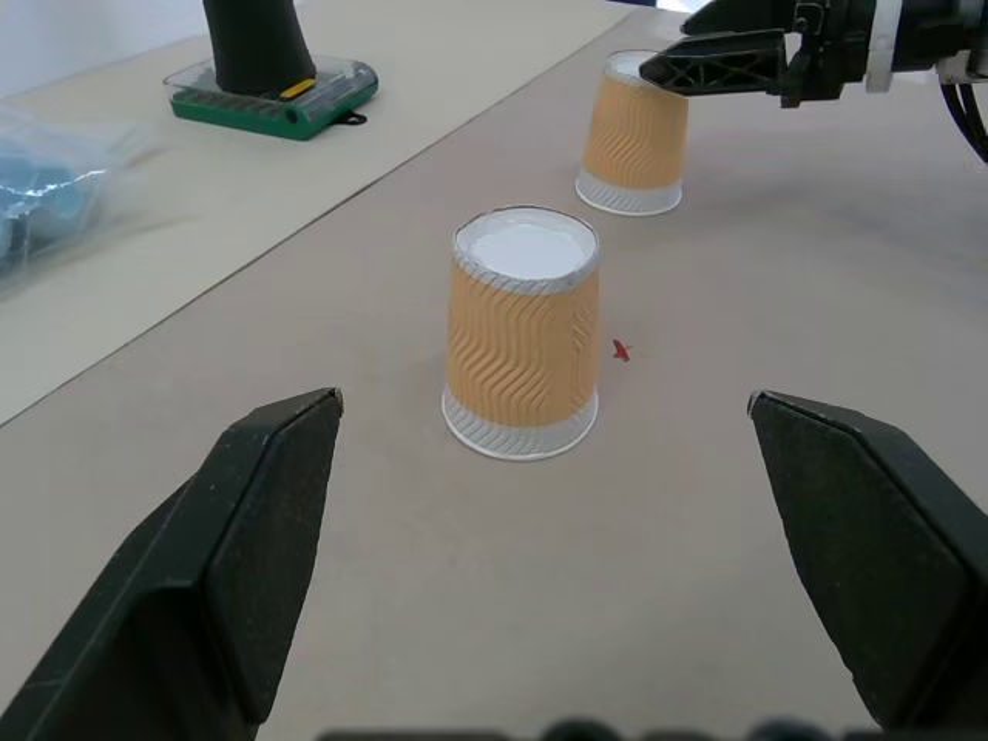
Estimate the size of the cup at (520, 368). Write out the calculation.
Physical span ≈ 10.0 cm
Edges: (520, 207), (520, 459)
Span in pixels = 459 - 207 = 252 px
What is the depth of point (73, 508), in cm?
23.4
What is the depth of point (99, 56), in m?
0.575
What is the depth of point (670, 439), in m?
0.258
